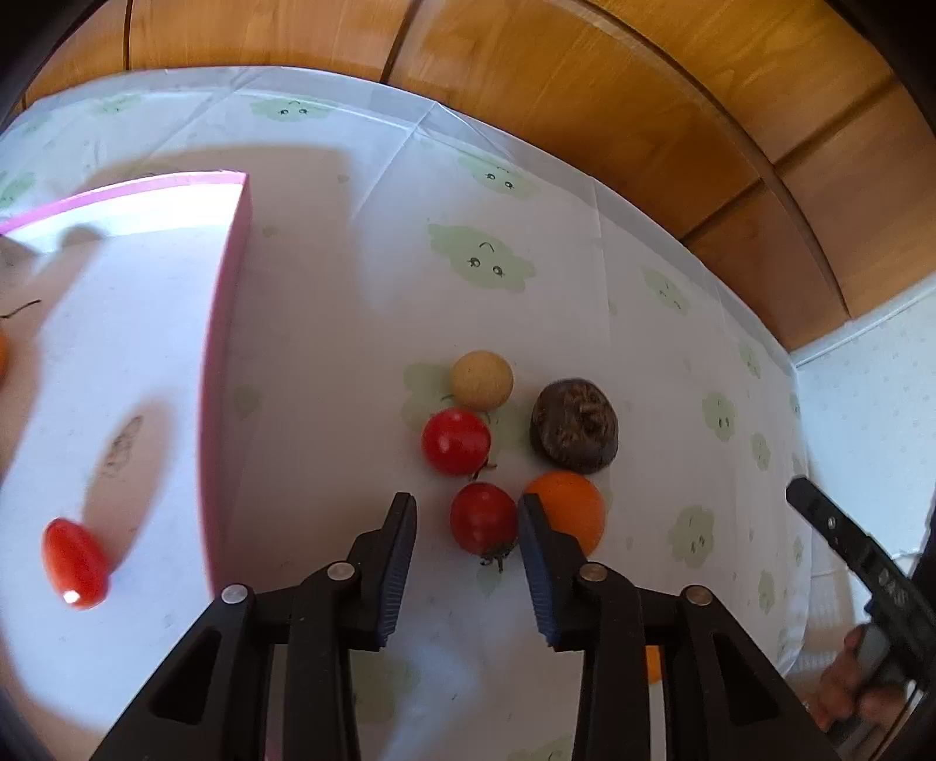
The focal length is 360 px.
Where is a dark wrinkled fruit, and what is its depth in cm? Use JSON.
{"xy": [573, 425], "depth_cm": 15.5}
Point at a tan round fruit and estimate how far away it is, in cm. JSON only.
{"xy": [481, 378], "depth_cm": 14.6}
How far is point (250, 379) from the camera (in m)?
0.123
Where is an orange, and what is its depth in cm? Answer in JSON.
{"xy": [570, 512], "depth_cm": 13.0}
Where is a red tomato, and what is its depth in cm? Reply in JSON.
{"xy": [482, 525], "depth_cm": 12.4}
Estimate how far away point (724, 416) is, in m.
0.264
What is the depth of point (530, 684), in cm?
12.8
